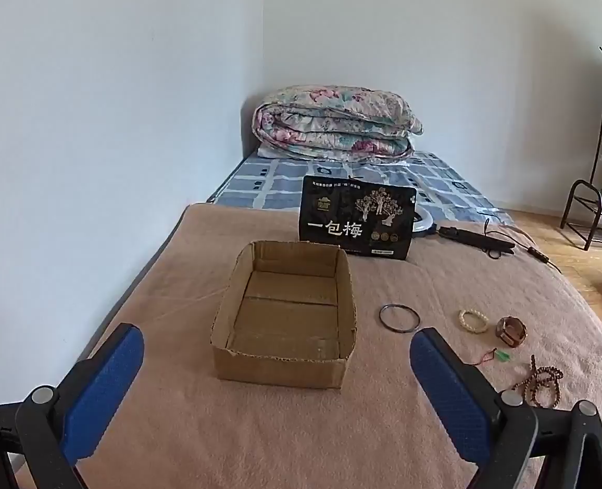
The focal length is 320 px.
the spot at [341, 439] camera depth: 314 mm.
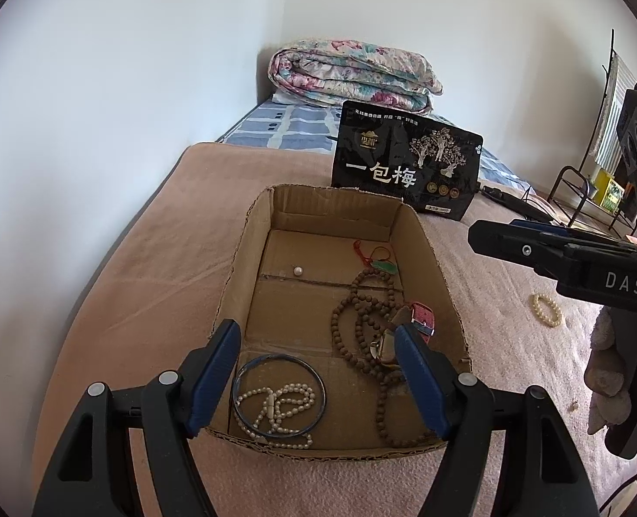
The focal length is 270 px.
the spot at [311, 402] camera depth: 180 mm.
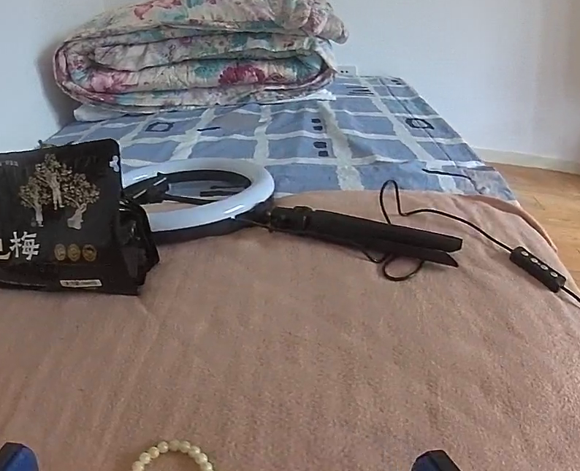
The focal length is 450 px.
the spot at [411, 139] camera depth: 879 mm.
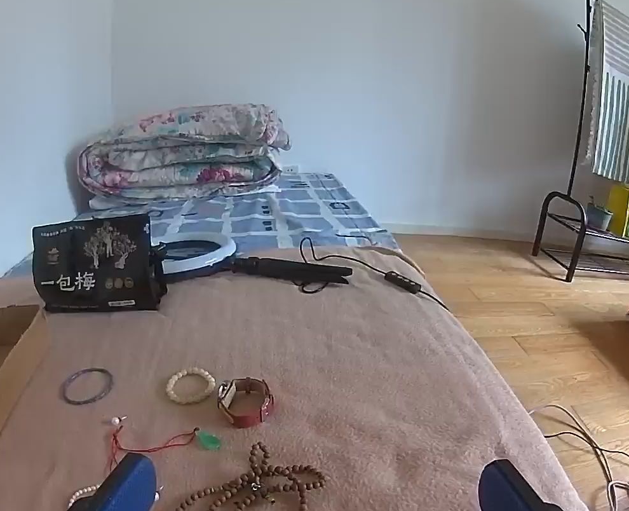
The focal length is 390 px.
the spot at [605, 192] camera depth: 1733 mm.
